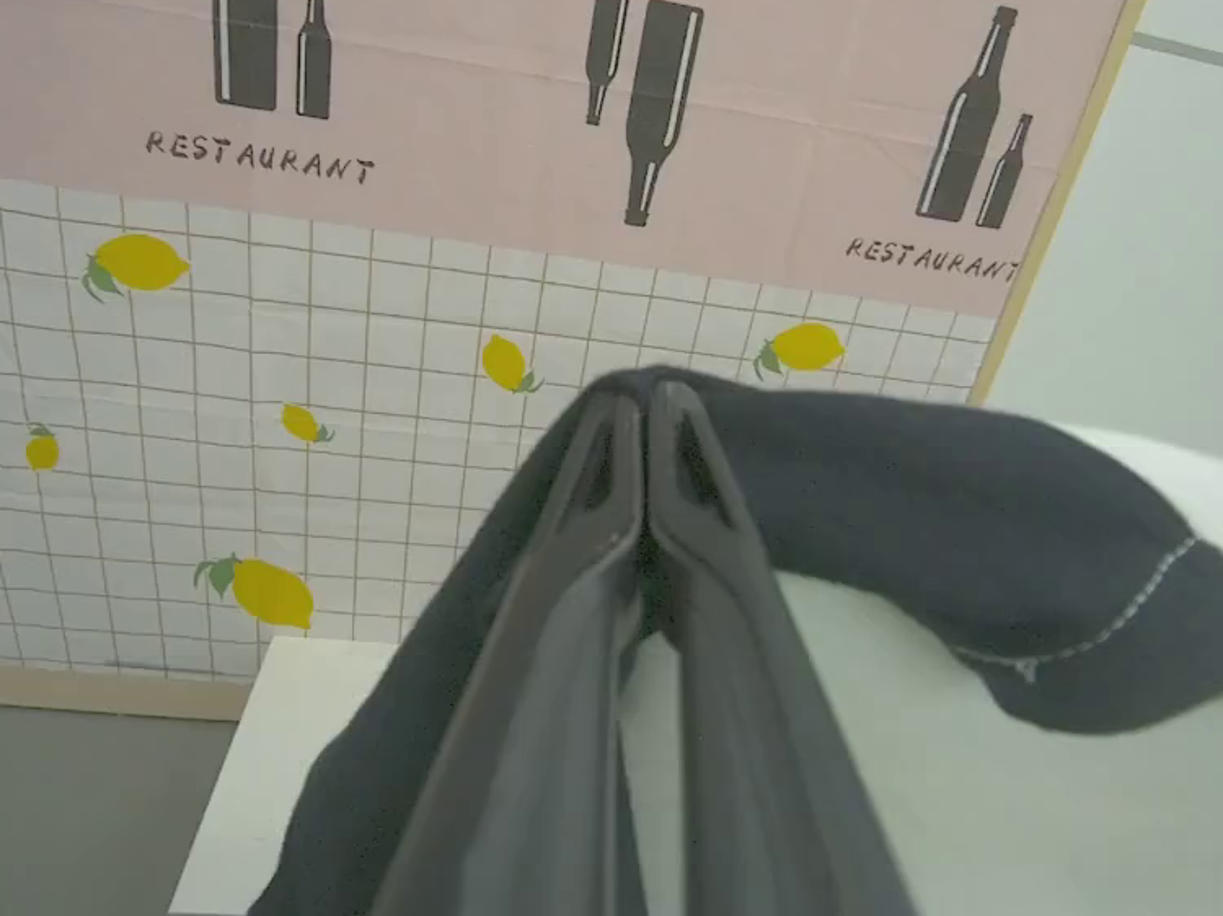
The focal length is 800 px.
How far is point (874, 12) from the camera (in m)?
0.644
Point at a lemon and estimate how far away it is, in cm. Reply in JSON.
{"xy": [131, 261], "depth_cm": 66.3}
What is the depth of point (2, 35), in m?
0.578
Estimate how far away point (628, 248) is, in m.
0.706
